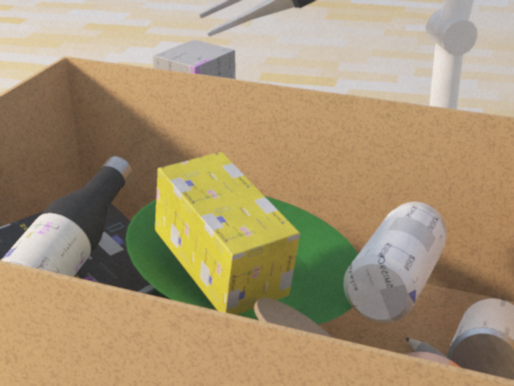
what depth is the box at (225, 232) at

Around 684 mm.

Quick one: the jar at (396, 263) nearer the lens than the spot at pixel (115, 61)? Answer yes or no.

Yes.

depth of the spot at pixel (291, 215)

Around 890 mm.

Which of the spot at pixel (79, 128) and the spot at pixel (0, 66) is the camera farther from?

The spot at pixel (0, 66).

Please tell me the depth of the spot at pixel (195, 215) as seen from the camera.

Around 703 mm.

Say whether the spot at pixel (157, 318) is located less than 1000 mm from the camera that shot this. Answer yes or no.

Yes.

How far does the camera sit from the spot at pixel (133, 299)?

Around 590 mm.

